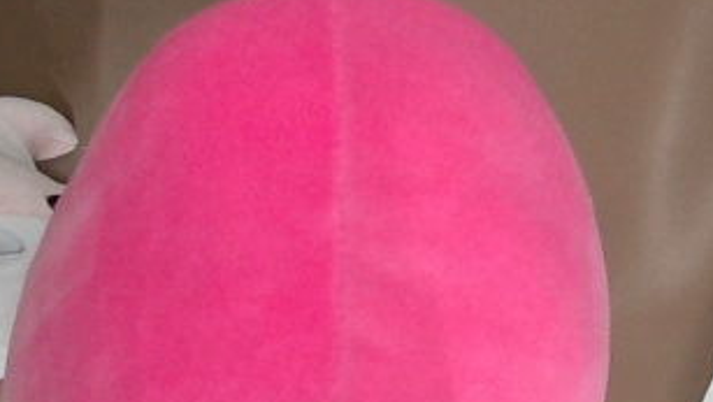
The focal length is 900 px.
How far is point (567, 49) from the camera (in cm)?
53.3
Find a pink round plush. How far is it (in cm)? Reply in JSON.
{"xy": [319, 247], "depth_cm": 15.1}
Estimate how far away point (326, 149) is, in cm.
15.9
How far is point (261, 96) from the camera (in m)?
0.17
